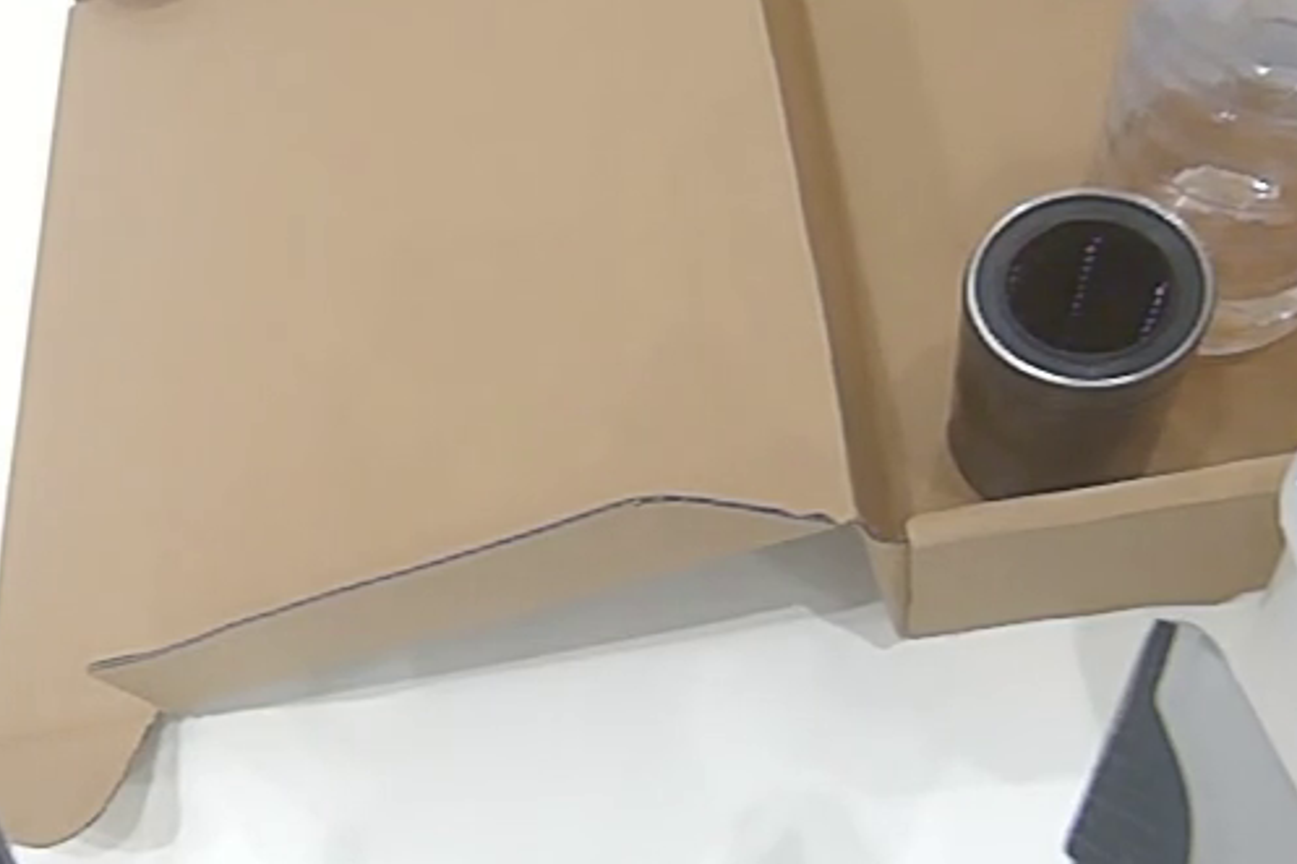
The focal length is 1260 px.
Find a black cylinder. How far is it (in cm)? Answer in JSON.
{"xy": [1089, 293], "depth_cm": 28.4}
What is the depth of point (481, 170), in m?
0.36
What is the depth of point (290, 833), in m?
0.35
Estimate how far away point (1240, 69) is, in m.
0.23
